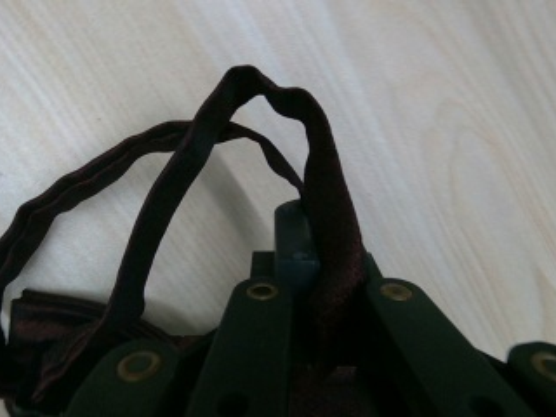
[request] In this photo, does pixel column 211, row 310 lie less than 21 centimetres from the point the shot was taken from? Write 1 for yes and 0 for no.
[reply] 1
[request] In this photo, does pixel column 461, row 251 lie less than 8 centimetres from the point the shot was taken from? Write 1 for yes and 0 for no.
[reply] 0
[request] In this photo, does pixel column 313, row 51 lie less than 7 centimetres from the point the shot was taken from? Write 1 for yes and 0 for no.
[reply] 0
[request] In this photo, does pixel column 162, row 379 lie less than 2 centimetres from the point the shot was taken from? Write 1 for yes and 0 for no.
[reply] 0
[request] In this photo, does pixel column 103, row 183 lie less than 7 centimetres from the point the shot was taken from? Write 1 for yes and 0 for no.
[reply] 0
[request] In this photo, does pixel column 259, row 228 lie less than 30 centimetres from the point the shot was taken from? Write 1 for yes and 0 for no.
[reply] 1
